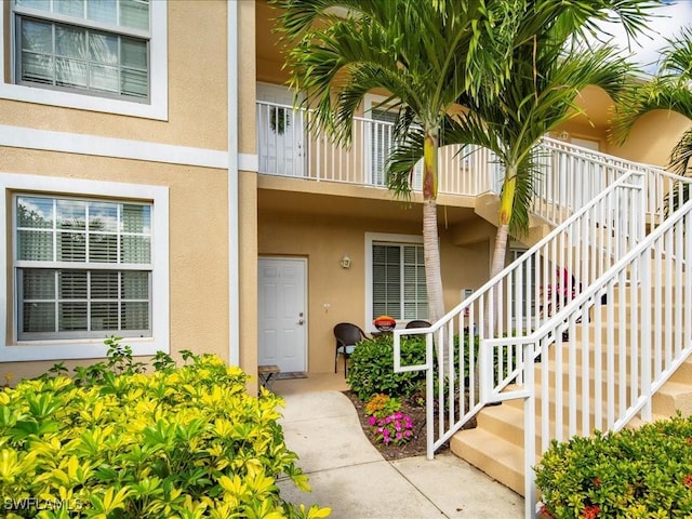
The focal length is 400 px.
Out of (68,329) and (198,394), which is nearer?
(198,394)

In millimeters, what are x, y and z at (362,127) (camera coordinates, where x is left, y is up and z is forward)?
(-296, 2343, 7121)

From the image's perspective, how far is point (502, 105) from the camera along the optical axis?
4637mm

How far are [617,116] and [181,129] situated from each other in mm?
6898

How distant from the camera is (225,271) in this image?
481 cm

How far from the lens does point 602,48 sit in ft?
14.8

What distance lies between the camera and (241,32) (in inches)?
197

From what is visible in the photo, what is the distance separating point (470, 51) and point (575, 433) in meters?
3.26

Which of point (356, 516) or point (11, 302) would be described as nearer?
point (356, 516)

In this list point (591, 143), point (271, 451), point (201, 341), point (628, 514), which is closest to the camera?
point (271, 451)

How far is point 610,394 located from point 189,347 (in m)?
4.09

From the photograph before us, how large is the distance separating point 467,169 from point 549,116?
9.83 ft

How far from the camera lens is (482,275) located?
9094 mm

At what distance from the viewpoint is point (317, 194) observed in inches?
249

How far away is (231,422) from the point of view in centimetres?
182

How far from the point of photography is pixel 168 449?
140cm

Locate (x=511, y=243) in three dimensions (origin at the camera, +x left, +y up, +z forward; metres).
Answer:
(-3.64, 0.34, 8.83)

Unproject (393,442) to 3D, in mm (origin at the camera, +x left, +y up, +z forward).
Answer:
(-493, -1920, 4219)

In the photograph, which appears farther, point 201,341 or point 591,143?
point 591,143

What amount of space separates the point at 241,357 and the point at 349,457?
5.81 ft

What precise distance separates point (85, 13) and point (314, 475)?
5341mm

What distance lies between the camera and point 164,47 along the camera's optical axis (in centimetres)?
458

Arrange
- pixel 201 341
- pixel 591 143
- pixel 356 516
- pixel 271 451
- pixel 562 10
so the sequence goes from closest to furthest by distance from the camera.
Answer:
pixel 271 451, pixel 356 516, pixel 562 10, pixel 201 341, pixel 591 143
